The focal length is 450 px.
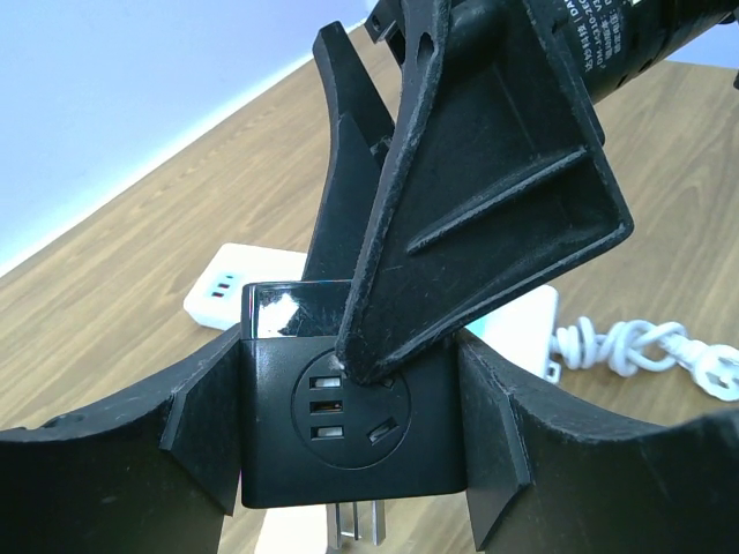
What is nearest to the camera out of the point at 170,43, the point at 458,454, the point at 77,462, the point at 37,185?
the point at 77,462

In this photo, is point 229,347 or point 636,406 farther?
point 636,406

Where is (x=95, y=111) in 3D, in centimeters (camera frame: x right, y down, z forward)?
(-34.9, -21.6, 56.2)

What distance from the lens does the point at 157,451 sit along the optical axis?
0.255 ft

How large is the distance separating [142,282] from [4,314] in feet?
0.551

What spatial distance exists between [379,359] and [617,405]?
9.36 inches

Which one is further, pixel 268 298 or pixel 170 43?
pixel 170 43

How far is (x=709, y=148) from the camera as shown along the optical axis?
1.335 feet

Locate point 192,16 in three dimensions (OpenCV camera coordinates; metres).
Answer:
(-0.241, -0.357, 0.598)

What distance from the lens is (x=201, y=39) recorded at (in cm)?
61.9

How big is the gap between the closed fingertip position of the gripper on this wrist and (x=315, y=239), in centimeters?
4.7

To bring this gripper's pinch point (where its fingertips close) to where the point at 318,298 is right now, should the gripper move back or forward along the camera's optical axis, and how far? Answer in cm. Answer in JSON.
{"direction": "back", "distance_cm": 2.6}

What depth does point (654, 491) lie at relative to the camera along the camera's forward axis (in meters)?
0.048

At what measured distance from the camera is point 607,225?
4.47 inches

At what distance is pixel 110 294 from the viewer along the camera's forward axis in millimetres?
470

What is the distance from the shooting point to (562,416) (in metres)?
0.074

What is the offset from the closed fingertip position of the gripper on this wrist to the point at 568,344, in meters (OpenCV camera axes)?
(0.133, 0.023, 0.143)

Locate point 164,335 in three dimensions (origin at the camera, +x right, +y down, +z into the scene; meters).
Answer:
(-0.192, 0.048, 0.416)

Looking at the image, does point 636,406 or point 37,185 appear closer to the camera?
point 636,406

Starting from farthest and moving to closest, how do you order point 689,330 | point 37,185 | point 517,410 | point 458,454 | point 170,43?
point 170,43 > point 37,185 > point 689,330 > point 458,454 > point 517,410

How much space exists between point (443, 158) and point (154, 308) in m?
0.407

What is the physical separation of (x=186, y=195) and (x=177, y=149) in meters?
0.127

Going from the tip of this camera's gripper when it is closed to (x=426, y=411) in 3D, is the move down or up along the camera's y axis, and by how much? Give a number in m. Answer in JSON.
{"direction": "down", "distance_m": 0.018}

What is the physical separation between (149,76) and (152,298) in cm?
32.9

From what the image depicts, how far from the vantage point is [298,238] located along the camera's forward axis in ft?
1.502

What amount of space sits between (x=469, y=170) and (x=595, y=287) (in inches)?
10.78

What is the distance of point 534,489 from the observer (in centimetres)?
7.5
